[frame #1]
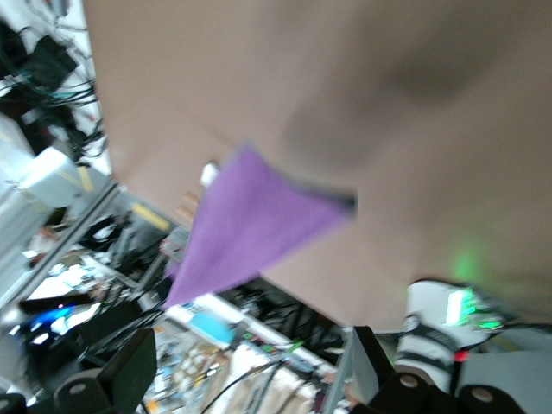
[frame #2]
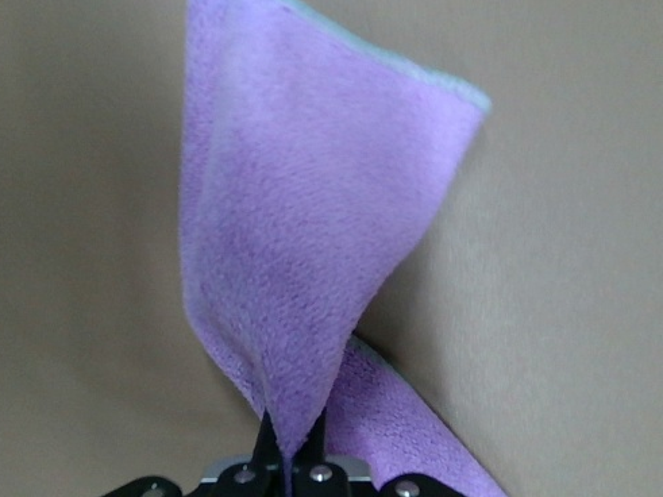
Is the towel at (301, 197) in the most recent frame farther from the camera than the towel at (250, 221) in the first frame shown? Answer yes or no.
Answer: No
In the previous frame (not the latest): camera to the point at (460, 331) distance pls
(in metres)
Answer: About 0.728 metres
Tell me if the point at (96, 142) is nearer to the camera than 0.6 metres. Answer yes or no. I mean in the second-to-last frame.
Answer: No
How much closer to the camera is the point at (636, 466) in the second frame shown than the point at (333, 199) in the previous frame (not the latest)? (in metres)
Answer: 0.175 metres
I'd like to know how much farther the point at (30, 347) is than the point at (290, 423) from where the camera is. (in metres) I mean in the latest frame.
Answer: About 0.055 metres
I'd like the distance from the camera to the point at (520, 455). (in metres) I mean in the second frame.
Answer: About 0.183 metres
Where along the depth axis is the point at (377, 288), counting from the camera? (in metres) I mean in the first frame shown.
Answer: About 0.915 metres
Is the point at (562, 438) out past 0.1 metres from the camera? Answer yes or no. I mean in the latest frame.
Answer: Yes
